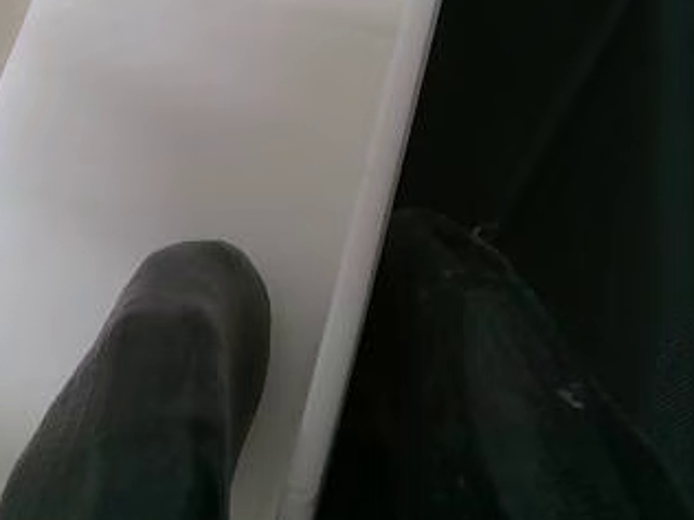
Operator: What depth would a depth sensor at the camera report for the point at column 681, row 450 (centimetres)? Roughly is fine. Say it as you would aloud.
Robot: Eleven centimetres
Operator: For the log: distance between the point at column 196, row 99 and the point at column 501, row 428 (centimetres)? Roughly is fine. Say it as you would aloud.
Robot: Eight centimetres
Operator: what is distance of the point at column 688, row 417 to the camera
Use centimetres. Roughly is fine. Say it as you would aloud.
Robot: Eleven centimetres
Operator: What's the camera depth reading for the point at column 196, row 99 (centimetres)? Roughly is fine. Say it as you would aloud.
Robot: Thirteen centimetres
